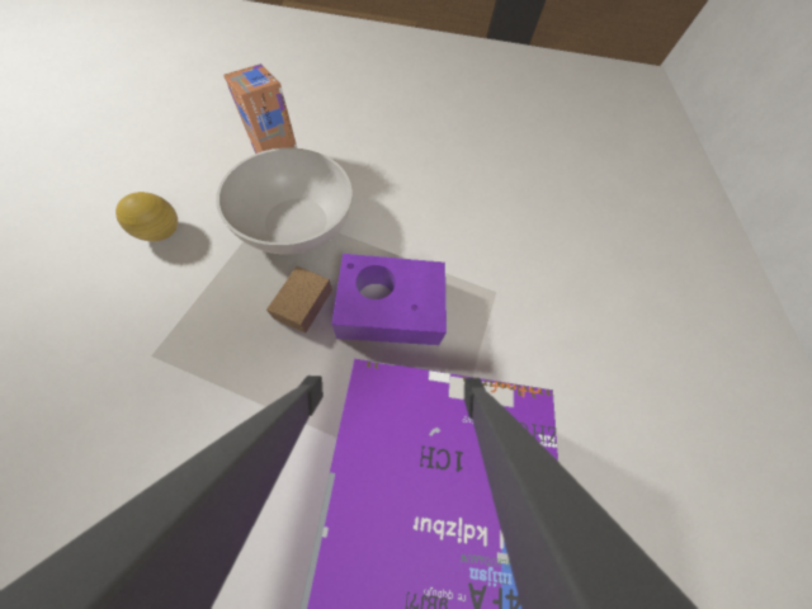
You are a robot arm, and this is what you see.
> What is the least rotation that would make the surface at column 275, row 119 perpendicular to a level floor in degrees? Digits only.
0
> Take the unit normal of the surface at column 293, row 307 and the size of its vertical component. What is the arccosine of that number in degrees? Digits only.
0
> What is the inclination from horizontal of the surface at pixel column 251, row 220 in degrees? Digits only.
39
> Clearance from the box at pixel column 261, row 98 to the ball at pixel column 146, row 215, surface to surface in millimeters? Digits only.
129
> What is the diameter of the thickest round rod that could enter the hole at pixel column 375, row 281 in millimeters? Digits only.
43
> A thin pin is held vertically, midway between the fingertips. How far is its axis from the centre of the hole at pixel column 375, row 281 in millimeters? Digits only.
142
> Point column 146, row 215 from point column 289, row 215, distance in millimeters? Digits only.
152
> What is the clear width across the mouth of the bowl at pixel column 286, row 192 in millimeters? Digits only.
148
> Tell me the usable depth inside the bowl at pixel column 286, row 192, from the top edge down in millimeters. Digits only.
51
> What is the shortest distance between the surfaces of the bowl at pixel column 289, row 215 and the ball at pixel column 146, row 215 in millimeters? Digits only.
59
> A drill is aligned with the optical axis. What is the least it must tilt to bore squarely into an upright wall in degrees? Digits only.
64
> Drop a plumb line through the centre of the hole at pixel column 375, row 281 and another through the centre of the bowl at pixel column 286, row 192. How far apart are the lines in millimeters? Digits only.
157
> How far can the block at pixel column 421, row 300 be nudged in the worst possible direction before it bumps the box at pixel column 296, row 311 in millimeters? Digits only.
13
